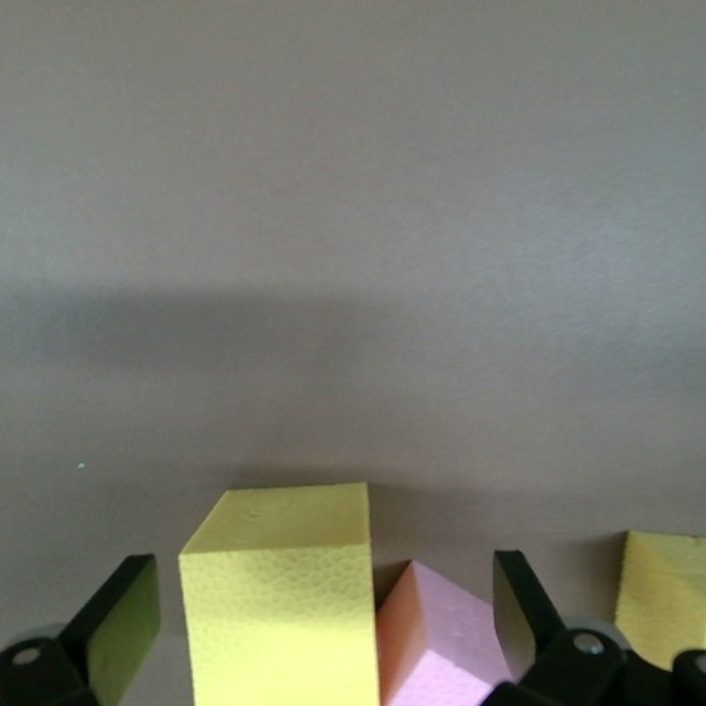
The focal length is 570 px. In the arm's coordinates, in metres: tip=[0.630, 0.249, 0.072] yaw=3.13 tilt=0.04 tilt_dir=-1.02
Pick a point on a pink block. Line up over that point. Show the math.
Pink block: at (437, 640)
Spot straight below the gripper: (331, 532)
Gap right in the image ≈ 0.035 m
Gap up in the image ≈ -0.041 m
Image right, in the arm's axes = (cos(yaw), sin(yaw)) = (cos(3.13), sin(3.13)) = (-1.000, 0.012)
Image up, in the arm's axes = (-sin(yaw), cos(yaw)) = (-0.012, -1.000)
Move = gap right × image right + gap up × image up = 0.035 × (-1.000, 0.012) + (-0.041) × (-0.012, -1.000) = (-0.035, 0.041) m
New position = tip + move = (0.630, 0.249) + (-0.035, 0.041) = (0.595, 0.290) m
Length of the move = √((-0.035)² + 0.041²) = 0.054 m
Already lined up (within 0.02 m)? 0.054 ≥ 0.02, so no
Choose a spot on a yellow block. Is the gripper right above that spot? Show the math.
Yellow block: at (277, 572)
Spot straight below the gripper: (331, 532)
Gap right in the image ≈ -0.017 m
Gap up in the image ≈ -0.009 m
Image right, in the arm's axes = (cos(yaw), sin(yaw)) = (cos(3.13), sin(3.13)) = (-1.000, 0.012)
Image up, in the arm's axes = (-sin(yaw), cos(yaw)) = (-0.012, -1.000)
Move = gap right × image right + gap up × image up = -0.017 × (-1.000, 0.012) + (-0.009) × (-0.012, -1.000) = (0.017, 0.009) m
New position = tip + move = (0.630, 0.249) + (0.017, 0.009) = (0.647, 0.258) m
Length of the move = √(0.017² + 0.009²) = 0.019 m
Lined up (within 0.02 m)? 0.019 < 0.02, so yes
